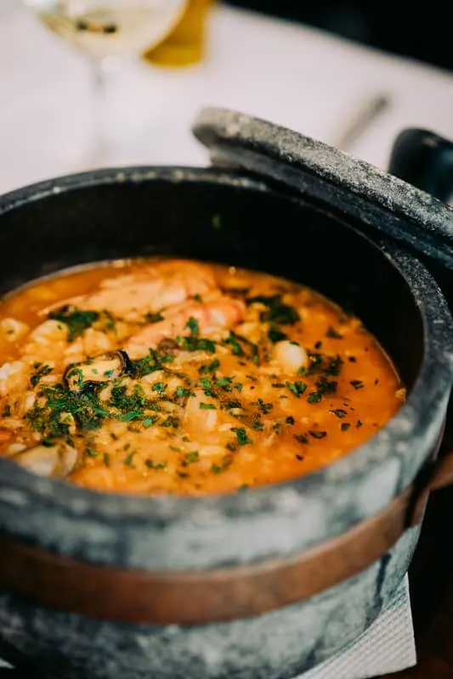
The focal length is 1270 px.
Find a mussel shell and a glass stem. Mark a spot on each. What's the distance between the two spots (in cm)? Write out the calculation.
Mussel shell: pixel (98, 370), depth ≈ 56.8 cm
Glass stem: pixel (99, 112), depth ≈ 82.4 cm
Offset in the image plane ≈ 16.4 cm
Depth offset = 82.4 − 56.8 = 25.6 cm
Straight-line distance = √(offset in the image plane² + depth offset²) = √(16.4² + 25.6²) = 30.4 cm
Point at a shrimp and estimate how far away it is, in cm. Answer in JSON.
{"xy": [148, 290], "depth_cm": 62.4}
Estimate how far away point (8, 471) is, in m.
0.449
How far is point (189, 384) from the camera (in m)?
0.568
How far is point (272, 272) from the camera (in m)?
0.645
